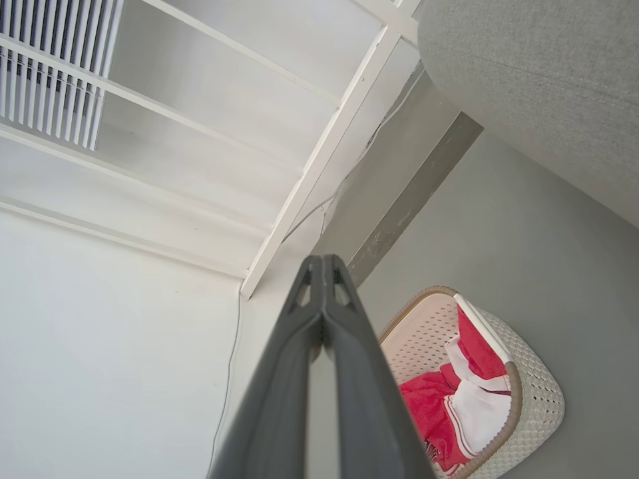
The basket at 534,392 appears at a camera distance of 35.1 cm.
The camera is separated from pixel 403,100 by 91.2 cm.
Relative to the camera, pixel 376,46 sits at a depth of 69.5 cm.
The vector from the basket at 534,392 to pixel 376,46 has a length of 68.6 cm.
The distance from the camera to pixel 542,404 is 35.5 cm.
From pixel 542,404 to pixel 403,100 it is 79.9 cm.
The camera sees pixel 352,127 at a depth of 102.4 cm.
